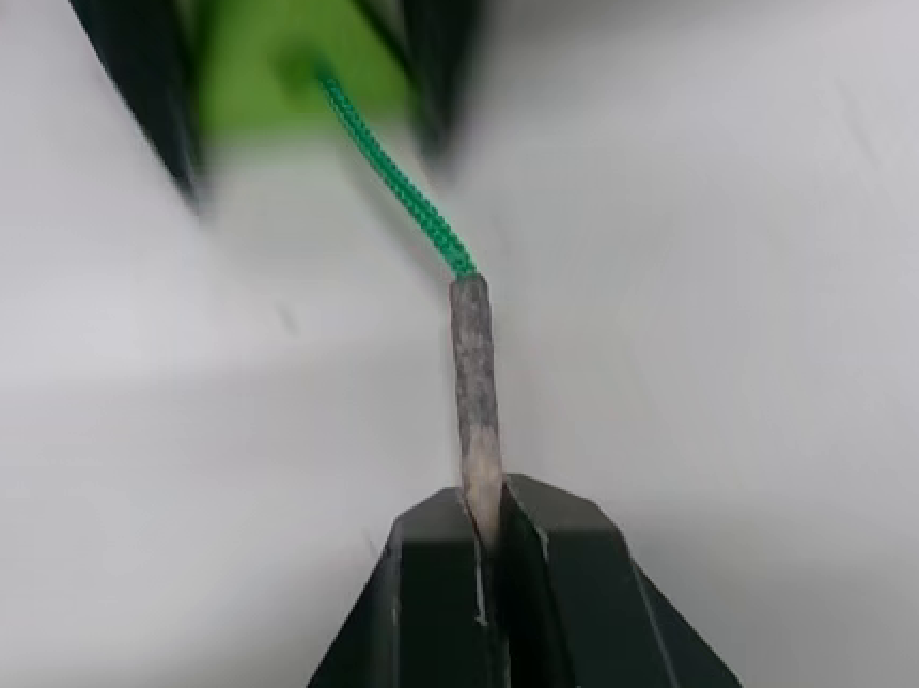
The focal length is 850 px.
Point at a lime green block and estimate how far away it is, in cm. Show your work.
Pixel: (283, 11)
Edge pixels: (205, 40), (375, 29)
Size in pixels = √((375 − 205)² + (40 − 29)²) = 170 px
True size ≈ 2.2 cm
Distance = focal length × true size / size in pixels = 850 × 2.2 / 170 = 11.0 cm
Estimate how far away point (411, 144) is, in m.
0.121
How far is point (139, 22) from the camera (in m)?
0.104
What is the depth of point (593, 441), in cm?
10.9
